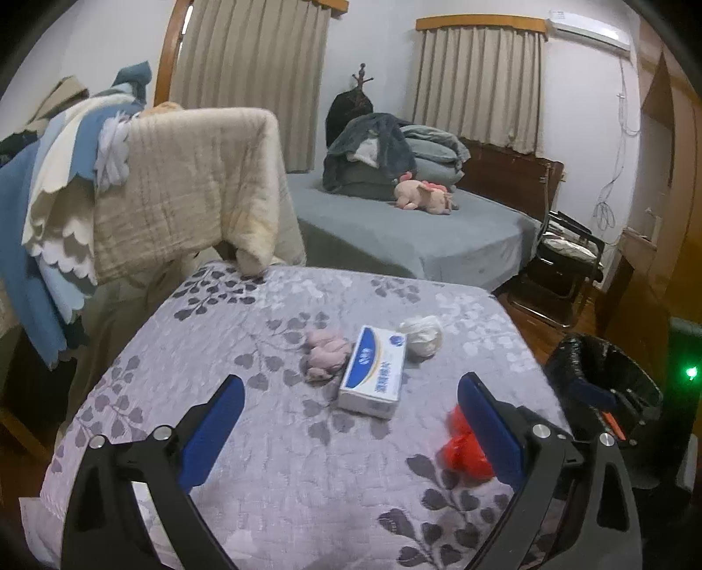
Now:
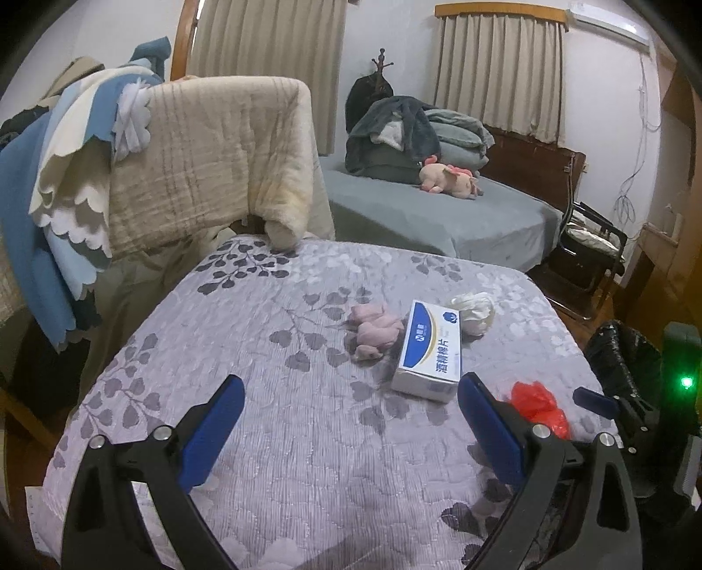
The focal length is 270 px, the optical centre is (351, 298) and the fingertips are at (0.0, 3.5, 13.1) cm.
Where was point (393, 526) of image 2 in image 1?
[333, 525]
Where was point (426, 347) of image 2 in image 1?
[368, 369]
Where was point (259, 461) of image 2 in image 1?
[223, 465]
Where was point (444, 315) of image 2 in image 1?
[390, 339]
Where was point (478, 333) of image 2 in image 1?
[427, 354]
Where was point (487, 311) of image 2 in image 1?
[434, 333]
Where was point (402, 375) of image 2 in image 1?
[344, 395]
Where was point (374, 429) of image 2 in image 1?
[320, 441]
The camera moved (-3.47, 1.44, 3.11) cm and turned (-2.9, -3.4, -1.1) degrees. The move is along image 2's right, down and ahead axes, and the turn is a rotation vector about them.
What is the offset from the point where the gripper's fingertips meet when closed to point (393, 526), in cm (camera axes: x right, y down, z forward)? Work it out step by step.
Match in image 1: (333, 525)
Lens distortion: too large to triangulate
Depth by eye ≈ 12.6 cm
Right of the camera ≈ 2.8 cm
Down from the camera ≈ 14.8 cm
Offset = (right, down, depth) − fingertips = (2.8, 14.8, 12.6) − (0.0, 3.5, 13.1) = (2.8, 11.3, -0.5) cm
Would the fingertips close on that exact spot? no
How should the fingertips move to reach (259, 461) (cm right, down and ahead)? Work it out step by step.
Match in image 1: (223, 465)
Lens distortion: too large to triangulate
Depth by eye ≈ 15.8 cm
Right of the camera ≈ -6.5 cm
Down from the camera ≈ 11.5 cm
Offset = (right, down, depth) − fingertips = (-6.5, 11.5, 15.8) − (0.0, 3.5, 13.1) = (-6.5, 8.0, 2.7) cm
Would the fingertips close on that exact spot? no
